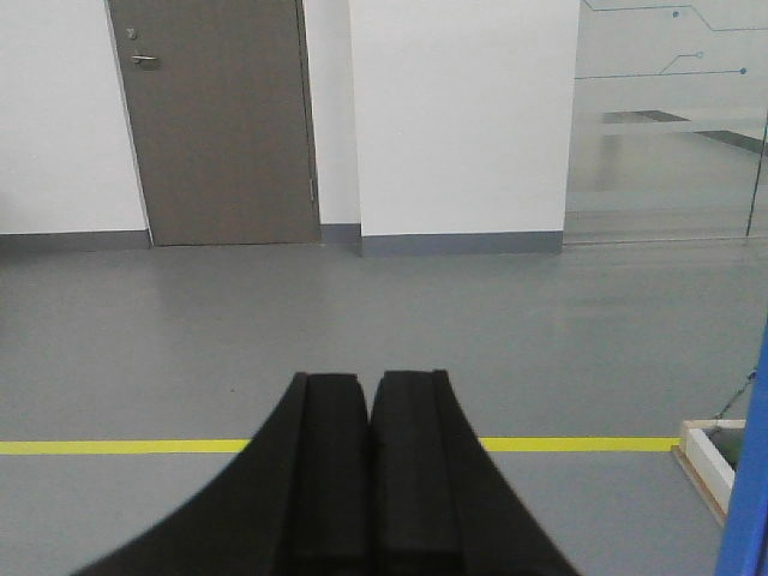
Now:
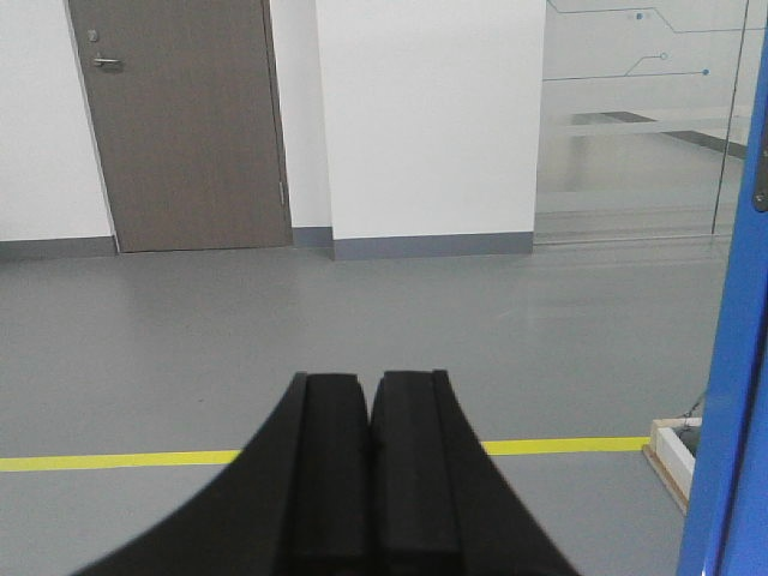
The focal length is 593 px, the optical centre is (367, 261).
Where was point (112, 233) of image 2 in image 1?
[146, 227]
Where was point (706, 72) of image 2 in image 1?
[743, 71]
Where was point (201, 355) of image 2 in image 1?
[231, 347]
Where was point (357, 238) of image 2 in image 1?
[384, 235]
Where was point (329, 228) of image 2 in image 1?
[357, 225]
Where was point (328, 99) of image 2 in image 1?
[358, 96]
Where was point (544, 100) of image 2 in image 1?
[576, 98]
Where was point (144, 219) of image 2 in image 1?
[177, 213]
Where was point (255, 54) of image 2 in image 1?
[287, 52]
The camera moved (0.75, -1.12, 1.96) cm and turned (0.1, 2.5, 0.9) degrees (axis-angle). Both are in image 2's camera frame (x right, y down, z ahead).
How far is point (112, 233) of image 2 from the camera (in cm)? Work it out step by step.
Match in image 1: (146, 227)
Lens distortion: small
Corrected for the turn = (146, 227) rotated by (-0.1, -2.5, -0.9) degrees = (116, 231)
Parallax in x = 116 − 112 = 4 px, too small to triangulate
Estimated depth ≈ 311.5 cm
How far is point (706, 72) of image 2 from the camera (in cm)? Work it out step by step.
Match in image 1: (743, 71)
Lens distortion: small
Corrected for the turn = (743, 71) rotated by (-0.1, -2.5, -0.9) degrees = (705, 72)
Parallax in x = 705 − 706 = -1 px, too small to triangulate
Estimated depth ≈ 270.0 cm
